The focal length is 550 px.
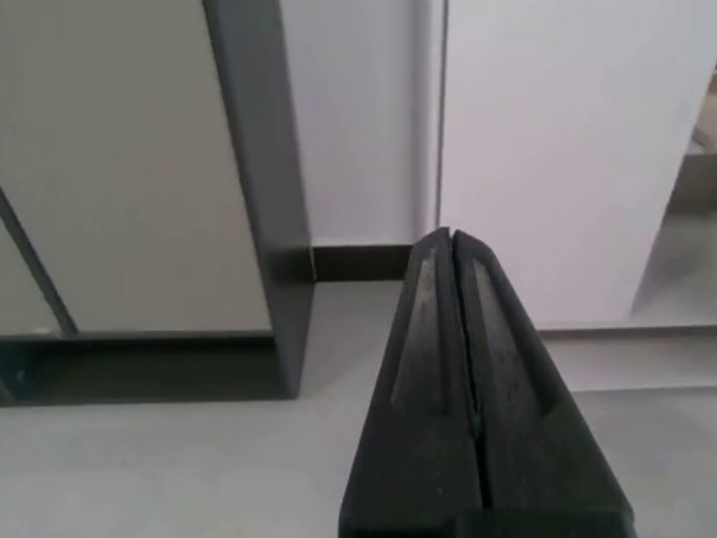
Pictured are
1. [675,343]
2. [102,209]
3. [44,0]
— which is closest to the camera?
[44,0]

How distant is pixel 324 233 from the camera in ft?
2.704

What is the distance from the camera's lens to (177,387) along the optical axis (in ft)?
2.276

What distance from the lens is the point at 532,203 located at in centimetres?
49.7

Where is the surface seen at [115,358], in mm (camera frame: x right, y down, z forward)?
(-307, 114, 728)

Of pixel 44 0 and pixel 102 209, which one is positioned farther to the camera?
pixel 102 209

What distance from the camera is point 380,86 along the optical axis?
0.684 m

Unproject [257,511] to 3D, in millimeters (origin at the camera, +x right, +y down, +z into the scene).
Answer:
(-106, 257, 594)

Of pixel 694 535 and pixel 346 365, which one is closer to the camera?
pixel 694 535

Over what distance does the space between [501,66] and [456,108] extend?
0.156ft

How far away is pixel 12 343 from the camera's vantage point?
0.686 meters

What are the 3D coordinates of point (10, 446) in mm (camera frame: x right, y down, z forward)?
(-404, 207, 676)

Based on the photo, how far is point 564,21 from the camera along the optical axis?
0.399m

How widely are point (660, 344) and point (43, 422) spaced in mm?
777

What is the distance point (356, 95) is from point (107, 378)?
0.468m

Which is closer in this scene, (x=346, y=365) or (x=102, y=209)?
(x=102, y=209)

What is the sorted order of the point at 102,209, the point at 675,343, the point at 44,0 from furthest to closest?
the point at 675,343, the point at 102,209, the point at 44,0

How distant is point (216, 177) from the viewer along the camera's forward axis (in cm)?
49.3

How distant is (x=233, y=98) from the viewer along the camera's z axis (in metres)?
0.451

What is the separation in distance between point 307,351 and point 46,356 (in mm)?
329

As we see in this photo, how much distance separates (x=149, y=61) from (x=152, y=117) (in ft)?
0.149

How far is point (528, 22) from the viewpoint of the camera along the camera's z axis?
401mm

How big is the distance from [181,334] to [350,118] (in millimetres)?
333
